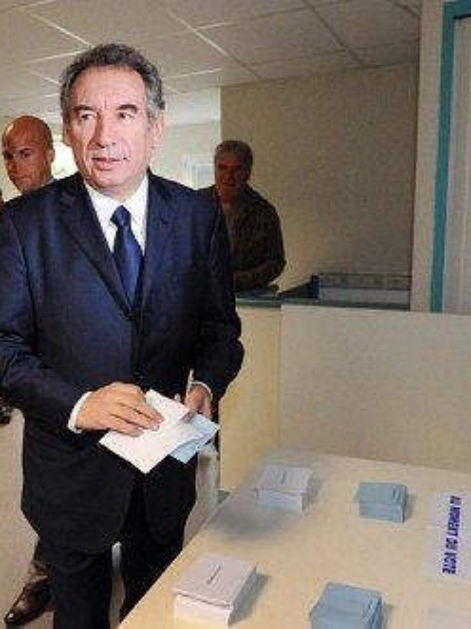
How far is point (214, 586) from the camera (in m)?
0.778
